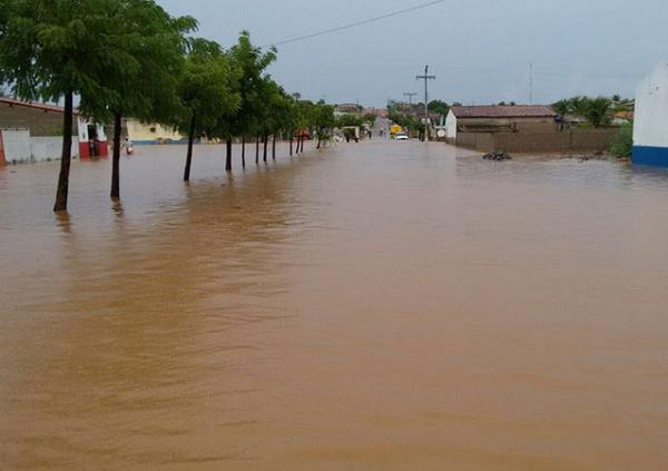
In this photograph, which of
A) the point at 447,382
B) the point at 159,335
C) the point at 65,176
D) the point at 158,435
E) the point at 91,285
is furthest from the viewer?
the point at 65,176

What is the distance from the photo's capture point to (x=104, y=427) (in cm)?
484

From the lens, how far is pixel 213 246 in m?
12.0

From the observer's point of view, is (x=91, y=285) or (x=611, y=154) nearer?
(x=91, y=285)

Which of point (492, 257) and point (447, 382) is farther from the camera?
point (492, 257)

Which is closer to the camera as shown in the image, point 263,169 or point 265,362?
point 265,362

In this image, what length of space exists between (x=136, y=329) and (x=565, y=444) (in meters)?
4.24

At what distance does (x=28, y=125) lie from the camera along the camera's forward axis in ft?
180

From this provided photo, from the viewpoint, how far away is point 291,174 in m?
32.2

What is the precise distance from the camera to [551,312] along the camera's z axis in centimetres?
756

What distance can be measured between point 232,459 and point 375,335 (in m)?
2.65

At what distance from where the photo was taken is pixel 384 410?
5.05m

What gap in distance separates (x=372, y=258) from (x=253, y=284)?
2.26m

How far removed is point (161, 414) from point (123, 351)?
1.59 m

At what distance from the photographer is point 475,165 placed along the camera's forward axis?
1496 inches

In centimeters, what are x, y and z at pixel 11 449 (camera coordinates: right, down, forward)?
(-198, 131, 456)

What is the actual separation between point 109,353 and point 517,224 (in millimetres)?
9670

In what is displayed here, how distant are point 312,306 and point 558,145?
170 ft

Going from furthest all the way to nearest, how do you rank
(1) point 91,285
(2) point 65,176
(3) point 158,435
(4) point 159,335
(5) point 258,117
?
1. (5) point 258,117
2. (2) point 65,176
3. (1) point 91,285
4. (4) point 159,335
5. (3) point 158,435

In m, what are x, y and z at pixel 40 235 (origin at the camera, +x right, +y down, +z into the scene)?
(-5.33, 0.00, 13.52)

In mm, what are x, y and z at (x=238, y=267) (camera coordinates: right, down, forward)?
(-1300, 441, 10156)

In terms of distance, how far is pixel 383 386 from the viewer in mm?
5480

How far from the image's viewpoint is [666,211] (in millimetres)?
16203
